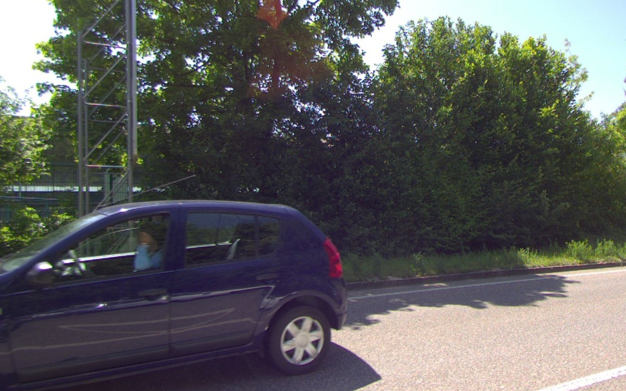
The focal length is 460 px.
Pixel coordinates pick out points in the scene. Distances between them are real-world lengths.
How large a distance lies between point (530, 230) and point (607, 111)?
1059 centimetres

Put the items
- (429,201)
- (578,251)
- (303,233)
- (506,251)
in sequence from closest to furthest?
(303,233) → (506,251) → (578,251) → (429,201)

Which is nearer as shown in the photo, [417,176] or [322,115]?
[322,115]

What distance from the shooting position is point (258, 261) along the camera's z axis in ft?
13.1

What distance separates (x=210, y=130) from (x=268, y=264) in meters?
7.90

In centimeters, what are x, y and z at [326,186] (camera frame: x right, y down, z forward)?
(39, -23, 1219)

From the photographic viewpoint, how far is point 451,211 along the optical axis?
1309 cm

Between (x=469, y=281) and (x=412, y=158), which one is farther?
(x=412, y=158)

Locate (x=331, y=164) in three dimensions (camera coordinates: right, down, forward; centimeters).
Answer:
(52, -81, 1252)

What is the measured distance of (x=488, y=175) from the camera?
14006 mm

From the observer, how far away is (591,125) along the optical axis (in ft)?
57.5

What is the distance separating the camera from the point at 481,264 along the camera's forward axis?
9579 millimetres

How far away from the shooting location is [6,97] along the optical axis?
1060 cm

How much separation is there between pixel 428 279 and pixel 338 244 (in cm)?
449

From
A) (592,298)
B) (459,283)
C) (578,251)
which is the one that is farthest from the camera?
(578,251)

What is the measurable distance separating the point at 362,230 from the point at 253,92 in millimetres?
8173

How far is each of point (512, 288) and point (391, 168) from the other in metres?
6.28

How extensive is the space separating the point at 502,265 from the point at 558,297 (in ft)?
10.8

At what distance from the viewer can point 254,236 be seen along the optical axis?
4411 millimetres

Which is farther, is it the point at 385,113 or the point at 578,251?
the point at 385,113

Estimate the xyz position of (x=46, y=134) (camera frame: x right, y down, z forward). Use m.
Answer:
(-5.80, -1.27, 10.50)

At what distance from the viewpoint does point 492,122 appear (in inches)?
571

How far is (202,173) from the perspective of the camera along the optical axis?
10.8 meters
